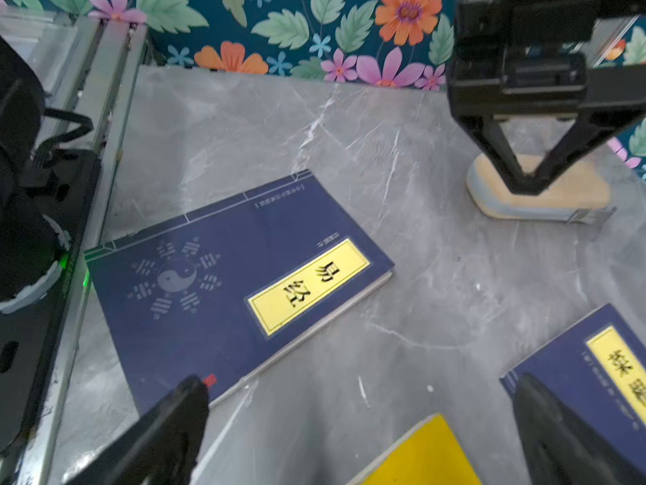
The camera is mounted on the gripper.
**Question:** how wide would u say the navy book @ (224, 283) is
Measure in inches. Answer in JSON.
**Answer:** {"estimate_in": 5.2}

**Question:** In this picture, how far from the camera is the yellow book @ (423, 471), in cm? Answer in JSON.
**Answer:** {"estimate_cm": 18.5}

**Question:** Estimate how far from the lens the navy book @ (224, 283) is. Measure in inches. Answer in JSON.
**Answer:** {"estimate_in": 9.2}

